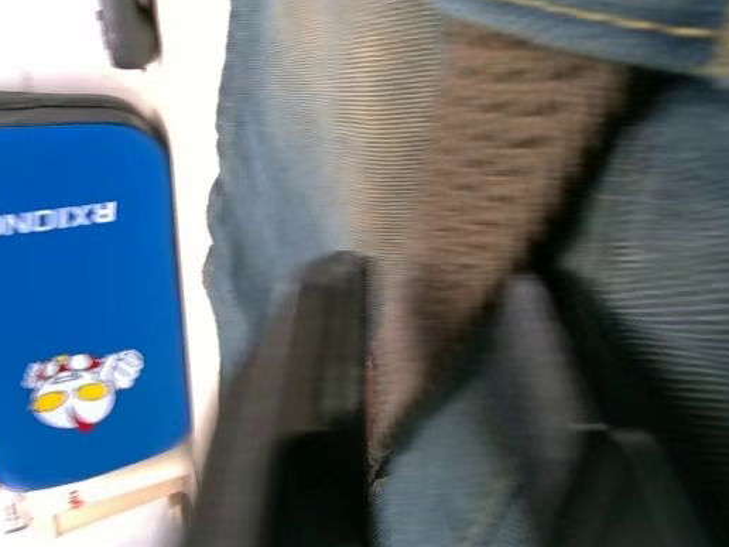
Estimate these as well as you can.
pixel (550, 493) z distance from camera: 7 cm
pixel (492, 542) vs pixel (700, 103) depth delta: 4 cm
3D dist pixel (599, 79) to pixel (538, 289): 3 cm
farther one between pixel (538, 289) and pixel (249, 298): pixel (249, 298)
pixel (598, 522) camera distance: 7 cm
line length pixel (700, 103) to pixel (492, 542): 9 cm
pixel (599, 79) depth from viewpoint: 7 cm
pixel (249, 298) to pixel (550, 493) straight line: 21 cm
